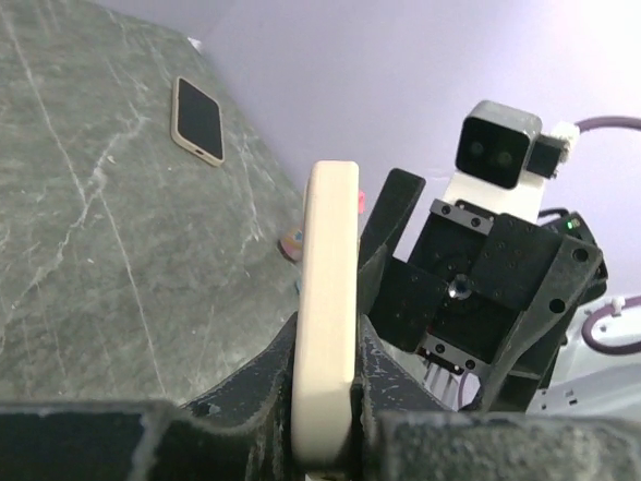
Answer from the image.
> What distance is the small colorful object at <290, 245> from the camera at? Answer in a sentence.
Relative to the camera, the small colorful object at <290, 245> sits at a depth of 25.0 in.
